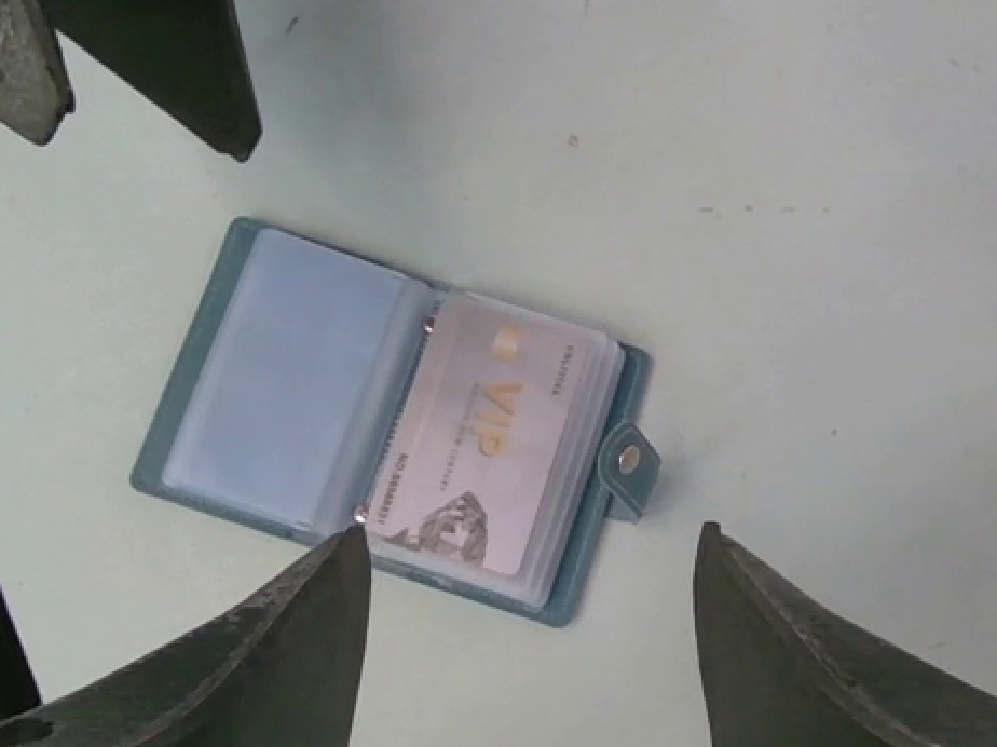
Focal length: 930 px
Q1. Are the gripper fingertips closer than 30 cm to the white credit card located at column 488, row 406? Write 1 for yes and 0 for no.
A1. 1

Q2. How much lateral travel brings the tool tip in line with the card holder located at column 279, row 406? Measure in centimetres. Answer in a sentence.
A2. The left-right offset of the card holder with respect to the end effector is 8.6 cm to the left.

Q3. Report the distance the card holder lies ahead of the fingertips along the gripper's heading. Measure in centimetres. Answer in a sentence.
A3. In the pointing direction, the distance still to close between the jaws and the card holder is 12.8 cm.

